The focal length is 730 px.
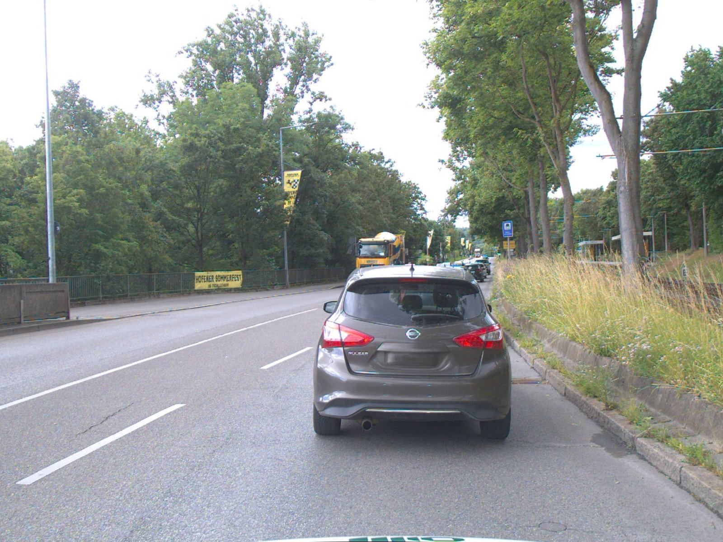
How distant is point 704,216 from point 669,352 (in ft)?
170

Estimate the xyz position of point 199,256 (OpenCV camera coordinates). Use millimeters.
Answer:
(-10094, -861, 45378)

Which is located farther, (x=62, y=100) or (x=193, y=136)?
(x=193, y=136)

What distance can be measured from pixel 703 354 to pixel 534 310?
27.9ft

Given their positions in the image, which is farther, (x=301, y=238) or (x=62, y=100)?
(x=301, y=238)

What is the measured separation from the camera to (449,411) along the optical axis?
5.90 meters

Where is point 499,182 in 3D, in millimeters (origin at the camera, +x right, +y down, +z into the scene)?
(8748, -5348, 46133)

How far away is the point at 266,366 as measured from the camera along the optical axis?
37.0 feet

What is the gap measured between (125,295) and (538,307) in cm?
2383

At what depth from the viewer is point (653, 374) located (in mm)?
6952

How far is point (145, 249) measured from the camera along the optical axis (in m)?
36.9

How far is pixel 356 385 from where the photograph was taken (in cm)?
599

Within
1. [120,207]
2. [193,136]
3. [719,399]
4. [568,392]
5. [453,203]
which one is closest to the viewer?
[719,399]

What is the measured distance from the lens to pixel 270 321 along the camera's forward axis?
2009 cm

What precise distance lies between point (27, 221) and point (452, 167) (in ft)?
72.3

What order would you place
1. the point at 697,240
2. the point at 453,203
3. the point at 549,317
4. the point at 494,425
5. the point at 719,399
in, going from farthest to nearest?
the point at 453,203 > the point at 697,240 > the point at 549,317 > the point at 494,425 > the point at 719,399

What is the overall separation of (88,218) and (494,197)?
25572 millimetres

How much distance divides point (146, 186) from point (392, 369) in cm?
3222

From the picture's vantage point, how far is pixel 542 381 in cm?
986

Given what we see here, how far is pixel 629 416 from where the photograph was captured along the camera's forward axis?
6723 millimetres

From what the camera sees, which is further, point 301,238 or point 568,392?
point 301,238

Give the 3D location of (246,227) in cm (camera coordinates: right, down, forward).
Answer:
(-720, -261, 4581)

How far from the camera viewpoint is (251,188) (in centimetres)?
4489
